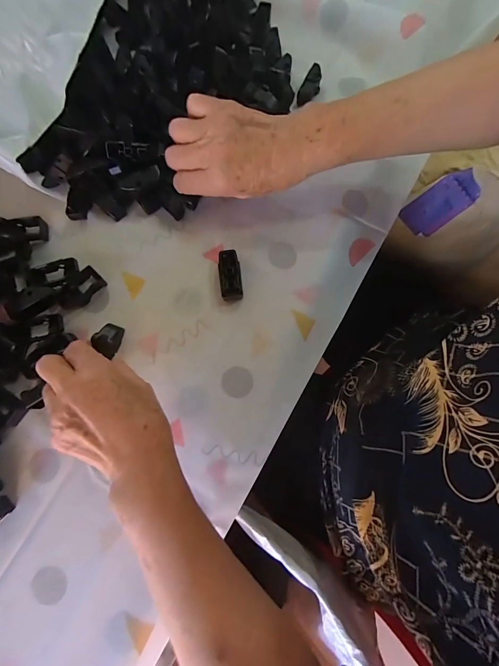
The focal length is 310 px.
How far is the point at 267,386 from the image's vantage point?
1.060 feet

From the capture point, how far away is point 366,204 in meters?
0.360

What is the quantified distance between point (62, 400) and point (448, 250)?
1.530ft

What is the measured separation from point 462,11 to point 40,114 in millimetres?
506

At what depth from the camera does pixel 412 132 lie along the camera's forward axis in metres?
0.273

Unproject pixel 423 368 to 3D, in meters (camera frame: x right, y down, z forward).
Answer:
(0.152, 0.031, 0.274)

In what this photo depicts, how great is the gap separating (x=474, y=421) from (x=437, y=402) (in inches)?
1.29

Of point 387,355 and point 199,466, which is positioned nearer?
point 199,466

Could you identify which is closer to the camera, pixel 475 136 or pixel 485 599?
pixel 485 599

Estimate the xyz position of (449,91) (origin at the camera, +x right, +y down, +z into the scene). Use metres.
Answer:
(0.160, -0.193, 0.251)

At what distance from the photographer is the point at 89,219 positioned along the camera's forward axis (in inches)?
14.12

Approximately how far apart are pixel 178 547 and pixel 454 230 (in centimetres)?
43.5

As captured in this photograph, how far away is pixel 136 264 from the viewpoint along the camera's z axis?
34.4 centimetres

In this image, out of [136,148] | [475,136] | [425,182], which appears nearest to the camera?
[475,136]

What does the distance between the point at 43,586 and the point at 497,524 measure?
0.368m

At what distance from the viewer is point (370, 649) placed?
320 mm

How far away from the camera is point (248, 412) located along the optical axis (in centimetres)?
31.4

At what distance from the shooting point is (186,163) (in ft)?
0.975

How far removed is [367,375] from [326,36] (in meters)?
0.418

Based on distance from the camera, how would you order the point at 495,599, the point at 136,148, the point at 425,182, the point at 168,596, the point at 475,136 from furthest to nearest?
1. the point at 425,182
2. the point at 136,148
3. the point at 475,136
4. the point at 168,596
5. the point at 495,599

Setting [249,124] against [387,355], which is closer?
[249,124]

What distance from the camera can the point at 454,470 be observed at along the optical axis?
22.2 centimetres

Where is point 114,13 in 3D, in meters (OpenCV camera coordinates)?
(-0.171, -0.406, 0.399)
